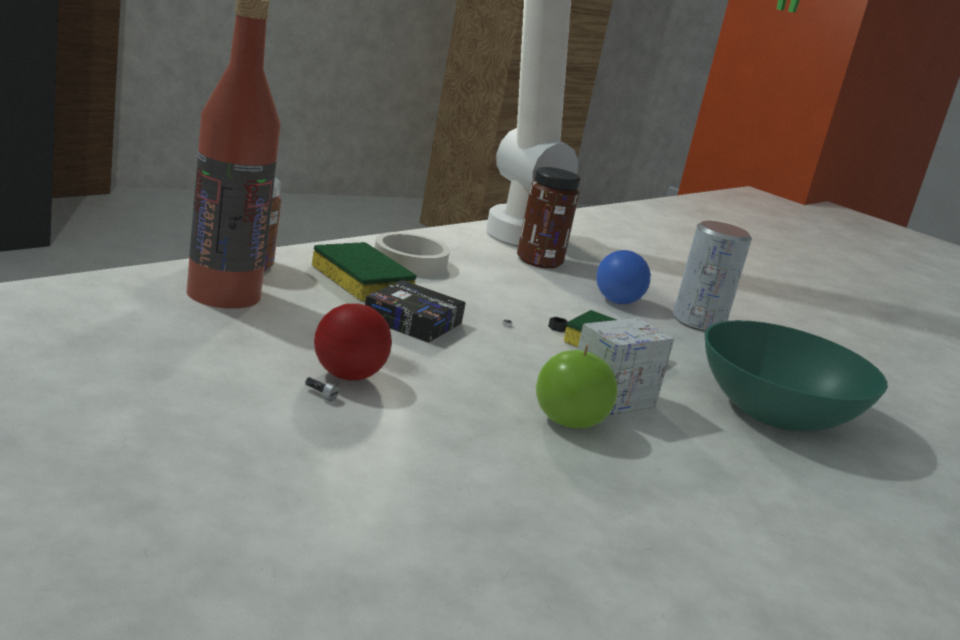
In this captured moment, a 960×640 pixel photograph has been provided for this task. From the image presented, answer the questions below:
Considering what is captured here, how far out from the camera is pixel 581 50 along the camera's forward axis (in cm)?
398.8

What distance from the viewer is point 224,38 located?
12.562 ft

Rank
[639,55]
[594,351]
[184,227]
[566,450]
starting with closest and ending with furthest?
[566,450]
[594,351]
[184,227]
[639,55]

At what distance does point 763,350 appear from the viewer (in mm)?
1113

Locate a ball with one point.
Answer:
(352, 341)

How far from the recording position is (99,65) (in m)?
3.554

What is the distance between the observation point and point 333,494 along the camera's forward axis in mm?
760

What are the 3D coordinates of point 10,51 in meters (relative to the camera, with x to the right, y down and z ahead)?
(-1.316, -0.752, 2.883)

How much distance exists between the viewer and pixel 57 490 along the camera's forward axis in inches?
27.63

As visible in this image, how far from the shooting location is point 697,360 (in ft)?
3.759

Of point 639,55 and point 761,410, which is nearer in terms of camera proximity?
point 761,410

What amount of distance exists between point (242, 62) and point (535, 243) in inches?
19.33

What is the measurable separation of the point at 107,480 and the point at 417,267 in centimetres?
56.5

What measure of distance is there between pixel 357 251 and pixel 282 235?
8.464 ft

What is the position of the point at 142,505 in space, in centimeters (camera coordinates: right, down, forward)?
(-23.1, 12.7, 70.4)

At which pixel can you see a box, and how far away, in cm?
[417, 310], 105.8 cm

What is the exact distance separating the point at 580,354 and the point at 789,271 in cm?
74.8

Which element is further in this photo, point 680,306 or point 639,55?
point 639,55

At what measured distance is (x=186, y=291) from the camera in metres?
1.057
